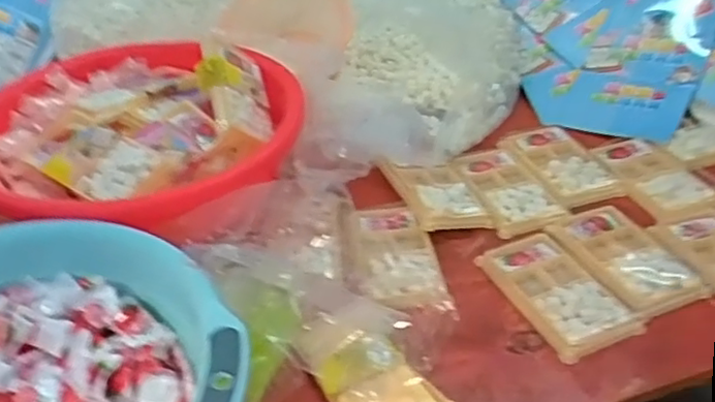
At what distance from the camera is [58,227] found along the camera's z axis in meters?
0.537

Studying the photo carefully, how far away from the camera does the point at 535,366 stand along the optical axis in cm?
54.5

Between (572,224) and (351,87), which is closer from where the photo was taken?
(572,224)

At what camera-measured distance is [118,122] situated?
26.61 inches

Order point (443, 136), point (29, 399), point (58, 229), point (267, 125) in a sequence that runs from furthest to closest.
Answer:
point (443, 136), point (267, 125), point (58, 229), point (29, 399)

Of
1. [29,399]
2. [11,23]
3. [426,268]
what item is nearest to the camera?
[29,399]

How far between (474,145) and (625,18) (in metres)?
0.296

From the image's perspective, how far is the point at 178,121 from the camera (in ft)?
2.119

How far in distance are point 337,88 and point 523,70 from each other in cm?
26.5

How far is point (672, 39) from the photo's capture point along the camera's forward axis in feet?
2.772

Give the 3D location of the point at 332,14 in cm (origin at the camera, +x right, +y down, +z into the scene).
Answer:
(-3.3, -24.3, 89.7)

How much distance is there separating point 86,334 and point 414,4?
0.584 metres

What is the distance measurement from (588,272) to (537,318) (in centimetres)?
7.3

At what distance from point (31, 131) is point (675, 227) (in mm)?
623

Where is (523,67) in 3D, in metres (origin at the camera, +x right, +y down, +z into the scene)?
(0.215, -0.173, 0.889)

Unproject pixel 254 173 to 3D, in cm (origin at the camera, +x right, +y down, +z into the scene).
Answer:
(-8.7, -2.4, 57.9)

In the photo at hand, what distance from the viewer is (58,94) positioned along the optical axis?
2.404 feet

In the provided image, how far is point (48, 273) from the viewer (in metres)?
0.541

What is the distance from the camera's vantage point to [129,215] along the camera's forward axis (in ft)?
1.798

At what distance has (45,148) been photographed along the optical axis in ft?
2.035

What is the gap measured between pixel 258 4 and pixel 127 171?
1.219ft

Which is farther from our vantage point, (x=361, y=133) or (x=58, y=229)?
(x=361, y=133)

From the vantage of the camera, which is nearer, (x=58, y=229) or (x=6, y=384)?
(x=6, y=384)
